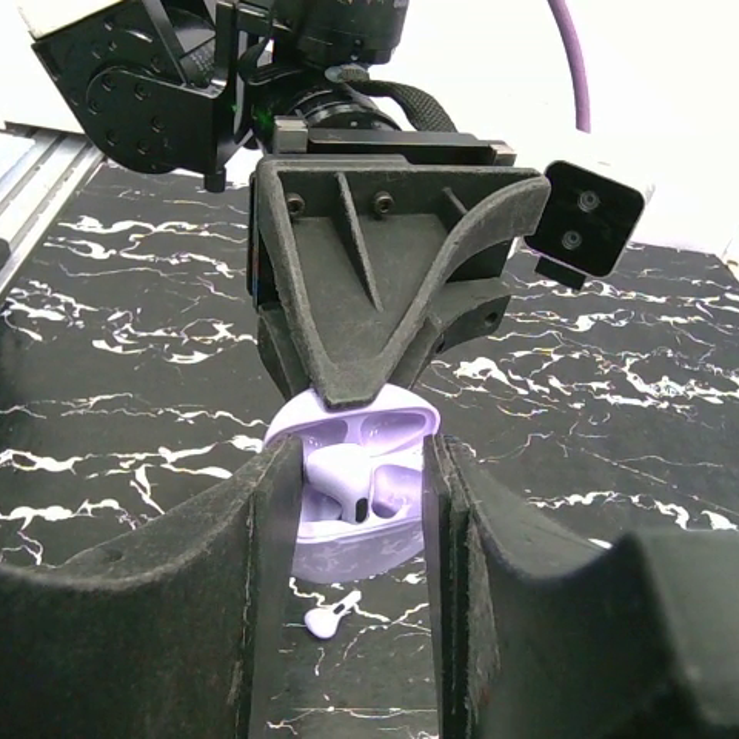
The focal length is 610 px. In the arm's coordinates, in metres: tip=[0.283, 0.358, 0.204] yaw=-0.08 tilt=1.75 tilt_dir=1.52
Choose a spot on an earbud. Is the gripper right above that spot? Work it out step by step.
Earbud: pixel (337, 470)
Going straight down, the gripper lands at: (362, 443)
Gap right in the picture ~ -0.005 m
Gap up in the picture ~ -0.007 m
Picture right, in the arm's axes = (cos(yaw), sin(yaw)) = (cos(-0.08), sin(-0.08)) = (0.997, -0.080)
Picture up, in the arm's axes = (-sin(yaw), cos(yaw)) = (0.080, 0.997)
Move = gap right * picture right + gap up * picture up = -0.005 * (0.997, -0.080) + (-0.007) * (0.080, 0.997) = (-0.006, -0.007) m
New position = tip + move = (0.283, 0.358) + (-0.006, -0.007) = (0.277, 0.351) m
Distance to move = sqrt((-0.006)**2 + (-0.007)**2) = 0.009 m
Lined up (within 0.02 m)? 0.009 < 0.02, so yes
